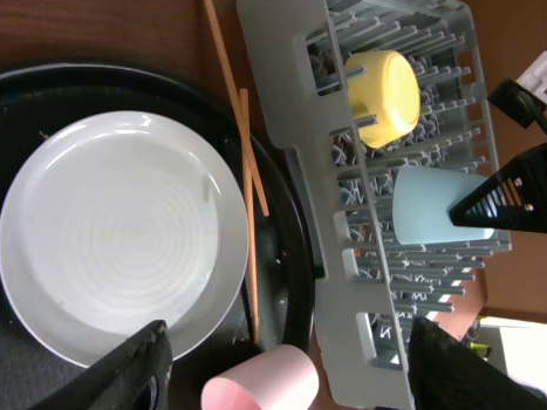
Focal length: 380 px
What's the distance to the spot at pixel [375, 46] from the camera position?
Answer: The depth of the spot at pixel [375, 46] is 0.494m.
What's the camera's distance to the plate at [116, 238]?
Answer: The plate at [116, 238] lies at roughly 0.287m from the camera.
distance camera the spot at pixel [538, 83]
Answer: The scene depth at the spot at pixel [538, 83] is 0.292m.
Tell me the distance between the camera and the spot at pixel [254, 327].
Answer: The image puts the spot at pixel [254, 327] at a depth of 0.368m.
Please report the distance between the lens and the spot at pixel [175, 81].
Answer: The spot at pixel [175, 81] sits 0.316m from the camera.
